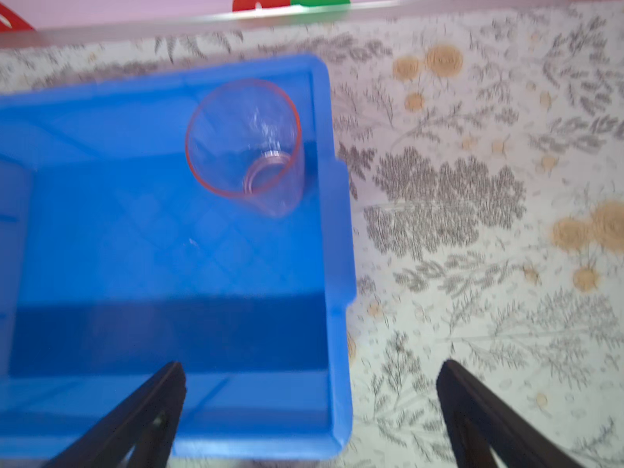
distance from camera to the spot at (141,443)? 0.080 m.
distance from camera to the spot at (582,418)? 0.224 m.
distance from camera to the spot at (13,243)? 0.282 m.
